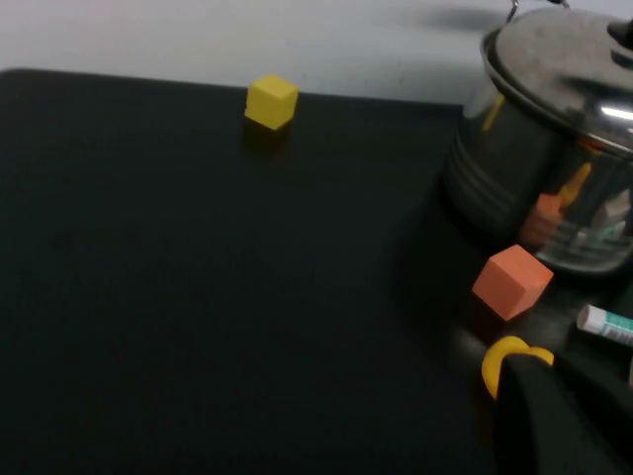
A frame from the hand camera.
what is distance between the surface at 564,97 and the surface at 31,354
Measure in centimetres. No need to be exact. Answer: 35 cm
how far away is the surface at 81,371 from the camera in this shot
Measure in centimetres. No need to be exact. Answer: 33 cm
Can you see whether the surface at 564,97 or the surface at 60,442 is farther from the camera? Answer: the surface at 564,97
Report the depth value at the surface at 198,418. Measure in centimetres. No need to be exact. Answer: 32 cm
